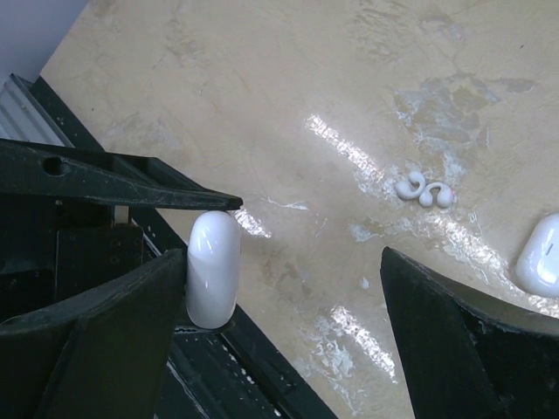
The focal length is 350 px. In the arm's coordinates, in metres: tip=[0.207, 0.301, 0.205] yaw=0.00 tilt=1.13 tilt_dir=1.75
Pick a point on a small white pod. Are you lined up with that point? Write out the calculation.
Small white pod: pixel (214, 243)
Where the gripper would land, going straight down: (357, 274)
Offset right in the image ≈ -0.024 m
Offset up in the image ≈ 0.004 m
Image right, in the arm's axes = (cos(yaw), sin(yaw)) = (cos(0.00), sin(0.00)) = (1.000, 0.000)
Image up, in the arm's axes = (-sin(yaw), cos(yaw)) = (0.000, 1.000)
Move = offset right · image right + offset up · image up = -0.024 · (1.000, 0.000) + 0.004 · (0.000, 1.000) = (-0.024, 0.004) m
Target = tip + move = (0.207, 0.301) + (-0.024, 0.004) = (0.183, 0.305) m
Distance to move = √((-0.024)² + 0.004²) = 0.024 m
Lined up (within 0.02 m)? 0.024 ≥ 0.02, so no
